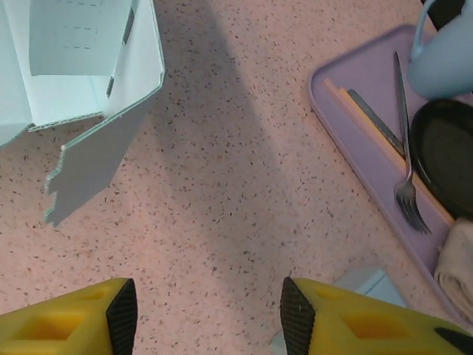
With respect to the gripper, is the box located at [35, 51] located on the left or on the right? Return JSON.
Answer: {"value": "left"}
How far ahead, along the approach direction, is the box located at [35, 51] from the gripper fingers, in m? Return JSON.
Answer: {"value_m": 0.077}
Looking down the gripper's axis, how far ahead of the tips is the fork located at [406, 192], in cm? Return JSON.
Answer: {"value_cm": 23.0}
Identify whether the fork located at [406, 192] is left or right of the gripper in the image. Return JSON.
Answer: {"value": "right"}
